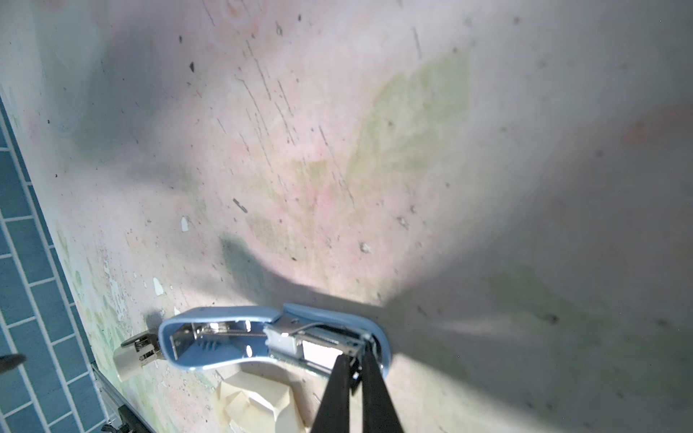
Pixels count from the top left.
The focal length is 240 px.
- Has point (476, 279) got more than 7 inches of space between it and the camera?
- No.
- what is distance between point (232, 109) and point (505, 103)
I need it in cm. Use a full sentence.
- A straight line from point (232, 109) to point (505, 103) would be 11.7 centimetres long.
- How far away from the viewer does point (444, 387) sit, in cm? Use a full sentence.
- The distance from the camera to point (444, 387) is 9.3 centimetres.
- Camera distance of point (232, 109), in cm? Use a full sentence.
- From the lens, point (232, 109) is about 12.1 centimetres away.
